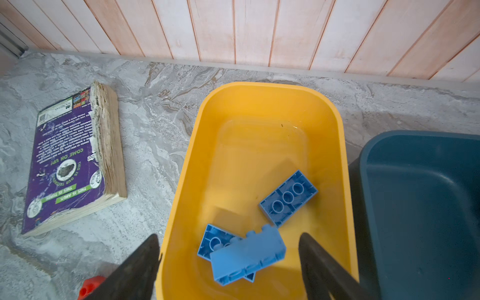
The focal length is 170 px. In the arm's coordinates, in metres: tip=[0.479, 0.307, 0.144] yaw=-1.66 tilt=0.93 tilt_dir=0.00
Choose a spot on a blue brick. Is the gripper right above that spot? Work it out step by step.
Blue brick: at (248, 255)
Going straight down, the gripper lands at: (235, 239)
Gap right in the image ≈ 0.011 m
Gap up in the image ≈ -0.013 m
Image right, in the arm's axes = (cos(yaw), sin(yaw)) = (cos(-1.66), sin(-1.66)) = (-0.089, -0.996)
Image up, in the arm's axes = (-sin(yaw), cos(yaw)) = (0.996, -0.089)
Move = gap right × image right + gap up × image up = 0.011 × (-0.089, -0.996) + (-0.013) × (0.996, -0.089) = (-0.014, -0.010) m
Target = tip + move = (0.479, 0.307) + (-0.014, -0.010) = (0.465, 0.297) m
Length of the move = √((-0.014)² + (-0.010)²) = 0.017 m
Lined up (within 0.02 m)? 0.017 < 0.02, so yes
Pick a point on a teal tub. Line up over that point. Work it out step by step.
Teal tub: at (415, 194)
Going straight down, the gripper lands at: (235, 239)
Gap right in the image ≈ 0.219 m
Gap up in the image ≈ 0.043 m
Image right, in the arm's axes = (cos(yaw), sin(yaw)) = (cos(-1.66), sin(-1.66)) = (-0.089, -0.996)
Image up, in the arm's axes = (-sin(yaw), cos(yaw)) = (0.996, -0.089)
Move = gap right × image right + gap up × image up = 0.219 × (-0.089, -0.996) + 0.043 × (0.996, -0.089) = (0.023, -0.222) m
Target = tip + move = (0.479, 0.307) + (0.023, -0.222) = (0.502, 0.085) m
Length of the move = √(0.023² + (-0.222)²) = 0.223 m
Lined up before moving (within 0.02 m)? 0.223 ≥ 0.02, so no
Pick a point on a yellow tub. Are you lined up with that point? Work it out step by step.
Yellow tub: at (259, 87)
Going straight down, the gripper lands at: (235, 239)
Gap right in the image ≈ 0.037 m
Gap up in the image ≈ 0.163 m
Image right, in the arm's axes = (cos(yaw), sin(yaw)) = (cos(-1.66), sin(-1.66)) = (-0.089, -0.996)
Image up, in the arm's axes = (-sin(yaw), cos(yaw)) = (0.996, -0.089)
Move = gap right × image right + gap up × image up = 0.037 × (-0.089, -0.996) + 0.163 × (0.996, -0.089) = (0.159, -0.051) m
Target = tip + move = (0.479, 0.307) + (0.159, -0.051) = (0.638, 0.256) m
Length of the move = √(0.159² + (-0.051)²) = 0.167 m
Lined up (within 0.02 m)? 0.167 ≥ 0.02, so no
